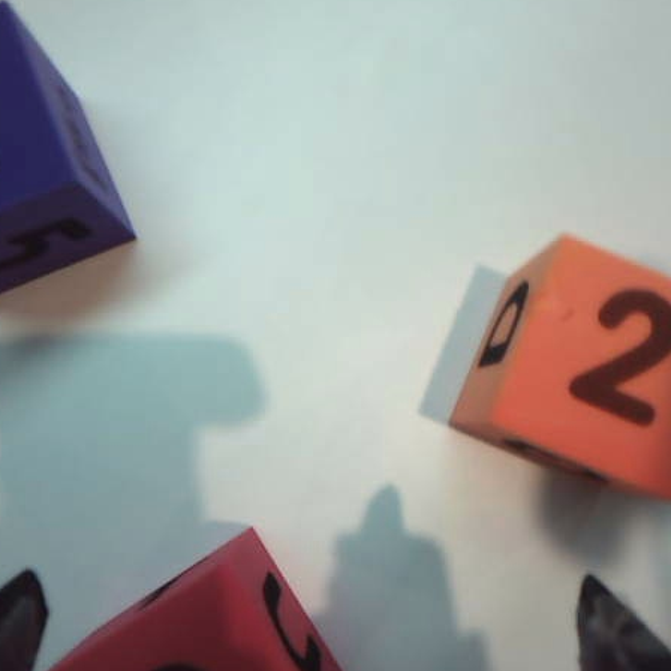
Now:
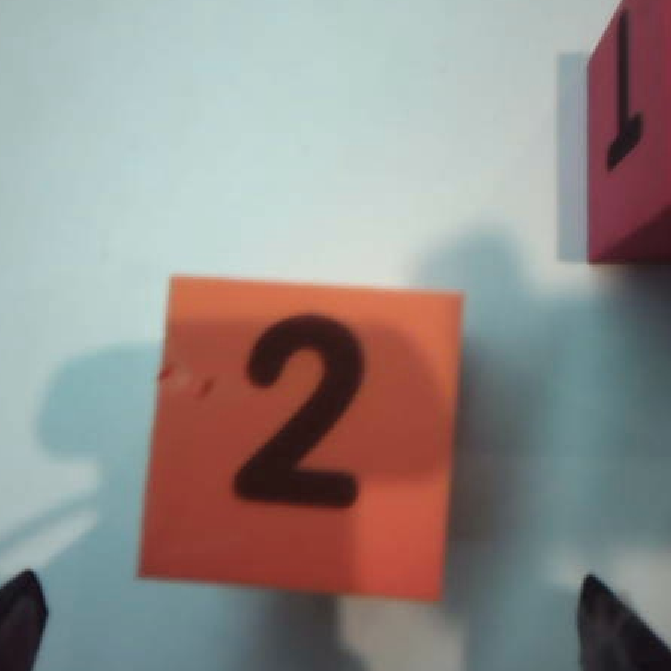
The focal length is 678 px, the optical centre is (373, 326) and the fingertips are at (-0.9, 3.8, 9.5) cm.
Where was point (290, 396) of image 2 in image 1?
[623, 341]
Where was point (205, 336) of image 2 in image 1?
[576, 280]
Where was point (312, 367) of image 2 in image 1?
[643, 327]
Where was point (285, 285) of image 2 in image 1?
[636, 266]
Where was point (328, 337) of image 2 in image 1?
[659, 311]
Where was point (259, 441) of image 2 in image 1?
[595, 362]
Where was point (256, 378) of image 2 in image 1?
[604, 320]
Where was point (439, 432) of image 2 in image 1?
out of view
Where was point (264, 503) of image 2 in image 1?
[588, 405]
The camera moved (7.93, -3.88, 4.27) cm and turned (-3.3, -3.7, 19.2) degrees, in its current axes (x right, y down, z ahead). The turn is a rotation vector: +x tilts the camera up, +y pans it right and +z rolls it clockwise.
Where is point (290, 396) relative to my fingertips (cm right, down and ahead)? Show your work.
In image 1: (623, 341)
Lens distortion: small
Without the rotation = (623, 341) rotated by (3.3, 3.7, -19.2) degrees = (658, 210)
Parallax in x = 658 - 290 = 368 px
Pixels from centre = 658 - 373 = 285 px
Depth = (focal length × move right - pixels from centre × move ahead) / parallax = (678 × 7.93 - 285 × 4.27) / 368 = (5376.54 - 1216.95) / 368 = 4159.59 / 368 = 11.3 cm
Right of the camera = (x - centre x) × depth / focal length = (290 - 373) × 11.3 / 678 = -1.4 cm
Down from the camera = (y - centre y) × depth / focal length = (396 - 326) × 11.3 / 678 = 1.2 cm
From the fingertips = (right, down, depth) - fingertips = (-1.4, 1.2, 11.3) - (-0.9, 3.8, 9.5) = (-0.5, -2.6, 1.8) cm
If I closed now, would that point be between the fingertips? no
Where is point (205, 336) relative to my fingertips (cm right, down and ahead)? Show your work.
In image 1: (576, 280)
Lens distortion: small
Without the rotation = (576, 280) rotated by (3.3, 3.7, -19.2) degrees = (592, 166)
Parallax in x = 592 - 205 = 387 px
Pixels from centre = 592 - 373 = 219 px
Depth = (focal length × move right - pixels from centre × move ahead) / parallax = (678 × 7.93 - 219 × 4.27) / 387 = (5376.54 - 935.13) / 387 = 4441.41 / 387 = 11.5 cm
Right of the camera = (x - centre x) × depth / focal length = (205 - 373) × 11.5 / 678 = -2.8 cm
Down from the camera = (y - centre y) × depth / focal length = (336 - 326) × 11.5 / 678 = 0.2 cm
From the fingertips = (right, down, depth) - fingertips = (-2.8, 0.2, 11.5) - (-0.9, 3.8, 9.5) = (-1.9, -3.6, 2.0) cm
If I closed now, would that point be between the fingertips? no
